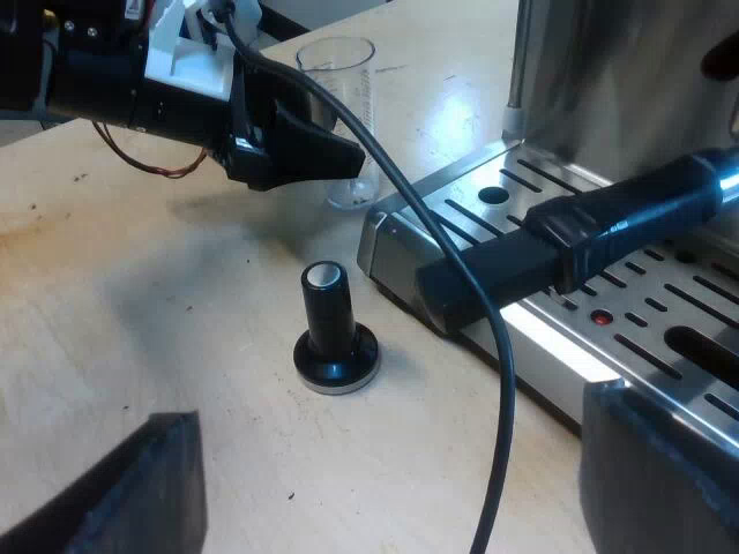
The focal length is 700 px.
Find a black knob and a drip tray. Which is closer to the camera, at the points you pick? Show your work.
Black knob: at (335, 354), depth ≈ 39.8 cm
Drip tray: at (655, 322), depth ≈ 34.9 cm
Comparison: 34.9 < 39.8
Closer to the camera: drip tray
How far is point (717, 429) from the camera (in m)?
0.30
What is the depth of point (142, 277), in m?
0.49
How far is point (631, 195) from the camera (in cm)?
25.5
